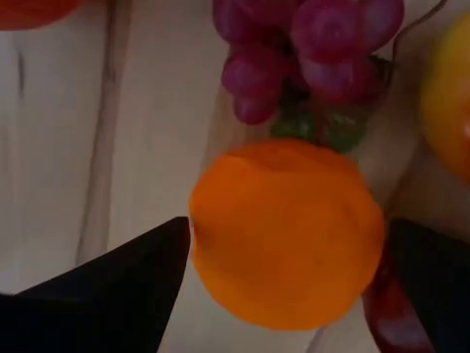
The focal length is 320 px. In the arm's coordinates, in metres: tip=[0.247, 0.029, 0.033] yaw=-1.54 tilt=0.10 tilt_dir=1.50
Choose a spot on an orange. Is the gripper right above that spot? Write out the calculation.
Orange: at (287, 214)
Spot straight below the gripper: (296, 235)
Gap right in the picture ~ -0.003 m
Gap up in the picture ~ 0.013 m
Picture right, in the arm's axes = (cos(yaw), sin(yaw)) = (cos(-1.54), sin(-1.54)) = (0.031, -1.000)
Picture up, in the arm's axes = (-sin(yaw), cos(yaw)) = (1.000, 0.031)
Move = gap right * picture right + gap up * picture up = -0.003 * (0.031, -1.000) + 0.013 * (1.000, 0.031) = (0.013, 0.003) m
Target = tip + move = (0.247, 0.029) + (0.013, 0.003) = (0.260, 0.032) m
Length of the move = sqrt(0.013**2 + 0.003**2) = 0.013 m
Lined up (within 0.02 m)? 0.013 < 0.02, so yes
